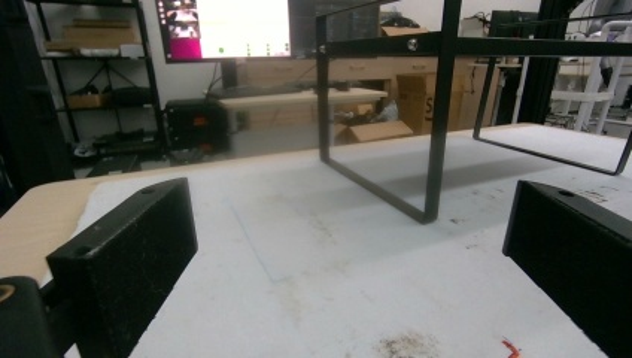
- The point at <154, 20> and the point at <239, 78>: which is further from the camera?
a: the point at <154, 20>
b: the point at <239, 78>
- a
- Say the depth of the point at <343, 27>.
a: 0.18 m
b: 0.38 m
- b
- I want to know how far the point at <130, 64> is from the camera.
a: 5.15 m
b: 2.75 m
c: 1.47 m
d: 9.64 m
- b
